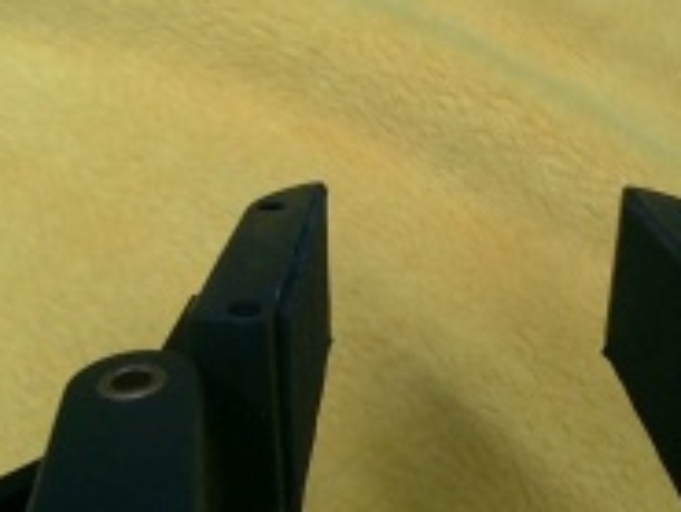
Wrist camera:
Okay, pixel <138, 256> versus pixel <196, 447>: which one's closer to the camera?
pixel <196, 447>
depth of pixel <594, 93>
6.8 inches
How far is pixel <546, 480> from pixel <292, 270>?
2.8 inches
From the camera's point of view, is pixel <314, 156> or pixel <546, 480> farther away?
pixel <314, 156>
